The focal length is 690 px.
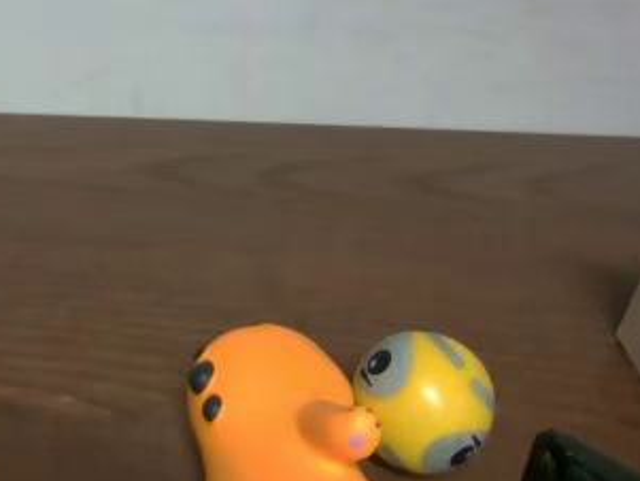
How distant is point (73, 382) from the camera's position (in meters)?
0.321

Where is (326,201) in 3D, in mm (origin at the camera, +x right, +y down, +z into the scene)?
(2, -28, 506)

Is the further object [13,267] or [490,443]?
[13,267]

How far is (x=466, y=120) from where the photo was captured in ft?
2.116

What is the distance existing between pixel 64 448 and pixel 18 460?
0.020 m

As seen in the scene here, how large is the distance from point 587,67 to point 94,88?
1.379 feet

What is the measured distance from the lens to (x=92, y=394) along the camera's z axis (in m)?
0.317

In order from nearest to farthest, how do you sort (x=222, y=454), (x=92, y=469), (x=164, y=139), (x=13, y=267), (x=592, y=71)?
(x=222, y=454) → (x=92, y=469) → (x=13, y=267) → (x=164, y=139) → (x=592, y=71)

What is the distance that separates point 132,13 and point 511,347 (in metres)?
0.379

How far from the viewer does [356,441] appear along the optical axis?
0.220 metres

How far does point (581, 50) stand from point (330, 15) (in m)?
0.214

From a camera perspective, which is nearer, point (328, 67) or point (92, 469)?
point (92, 469)

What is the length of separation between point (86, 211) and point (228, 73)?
19.8cm

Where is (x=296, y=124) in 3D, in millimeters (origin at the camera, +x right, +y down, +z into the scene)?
(-23, -102, 615)

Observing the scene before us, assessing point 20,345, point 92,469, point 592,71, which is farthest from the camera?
point 592,71

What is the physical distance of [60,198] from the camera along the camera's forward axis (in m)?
0.460

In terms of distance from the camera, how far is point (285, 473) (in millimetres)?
226

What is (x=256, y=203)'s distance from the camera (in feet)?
1.606

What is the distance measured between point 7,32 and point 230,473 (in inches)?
17.79

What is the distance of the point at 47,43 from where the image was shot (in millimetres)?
544

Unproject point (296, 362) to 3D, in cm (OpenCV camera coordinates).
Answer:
(-1.0, 4.8, 27.6)

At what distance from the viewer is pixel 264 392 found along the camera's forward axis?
0.845 ft

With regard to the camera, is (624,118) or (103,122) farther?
(624,118)
